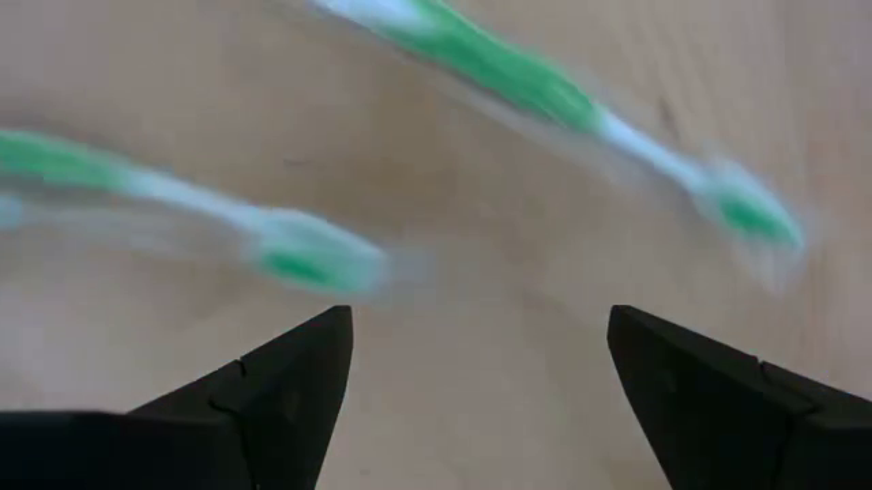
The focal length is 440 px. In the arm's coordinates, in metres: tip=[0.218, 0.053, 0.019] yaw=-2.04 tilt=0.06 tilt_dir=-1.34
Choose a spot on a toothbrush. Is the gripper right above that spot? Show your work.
Toothbrush: at (297, 247)
Spot straight below the gripper: (469, 283)
Error right in the image: about -0.049 m
Error up in the image: about 0.013 m
Image right, in the arm's axes = (cos(yaw), sin(yaw)) = (cos(-2.04), sin(-2.04)) = (-0.452, -0.892)
Image up, in the arm's axes = (-sin(yaw), cos(yaw)) = (0.892, -0.452)
Move = error right * image right + error up * image up = -0.049 * (-0.452, -0.892) + 0.013 * (0.892, -0.452) = (0.034, 0.038) m
Target = tip + move = (0.218, 0.053) + (0.034, 0.038) = (0.252, 0.091) m
Length of the move = sqrt(0.034^2 + 0.038^2) = 0.051 m
Lined up (within 0.02 m)? 0.051 >= 0.02, so no
